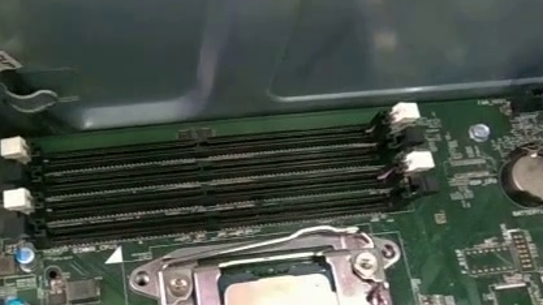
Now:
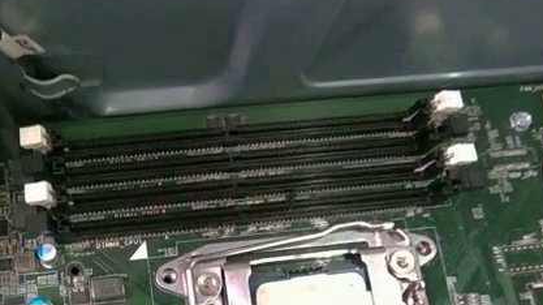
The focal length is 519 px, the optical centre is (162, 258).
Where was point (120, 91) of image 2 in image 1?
[97, 107]
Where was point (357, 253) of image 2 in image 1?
[322, 255]
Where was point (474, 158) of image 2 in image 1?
[431, 164]
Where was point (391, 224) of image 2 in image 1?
[355, 229]
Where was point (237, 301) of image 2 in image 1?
[207, 301]
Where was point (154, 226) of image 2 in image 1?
[128, 231]
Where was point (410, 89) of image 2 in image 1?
[372, 103]
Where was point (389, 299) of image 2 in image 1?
[354, 299]
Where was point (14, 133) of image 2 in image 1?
out of view
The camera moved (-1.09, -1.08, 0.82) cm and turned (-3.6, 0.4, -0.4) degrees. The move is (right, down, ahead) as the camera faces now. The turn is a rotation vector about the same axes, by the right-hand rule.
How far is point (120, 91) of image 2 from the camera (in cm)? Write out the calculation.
Same point in image 1: (97, 107)
Lens distortion: small
Without the rotation = (97, 107) rotated by (3.6, -0.4, 0.4) degrees = (93, 70)
Shift in x = 93 - 120 = -27 px
Pixels from centre = 93 - 162 = -69 px
Depth = (focal length · move right - pixels from centre · move ahead) / shift = (519 · (-1.09) - (-69) · 0.82) / (-27) = (-565.71 - (-56.58)) / (-27) = -509.13 / (-27) = 18.9 cm
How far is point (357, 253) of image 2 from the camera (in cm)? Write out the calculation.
Same point in image 1: (322, 255)
Lens distortion: small
Without the rotation = (322, 255) rotated by (3.6, -0.4, 0.4) degrees = (319, 223)
Shift in x = 319 - 357 = -38 px
Pixels from centre = 319 - 162 = 157 px
Depth = (focal length · move right - pixels from centre · move ahead) / shift = (519 · (-1.09) - 157 · 0.82) / (-38) = (-565.71 - 128.74) / (-38) = -694.45 / (-38) = 18.3 cm
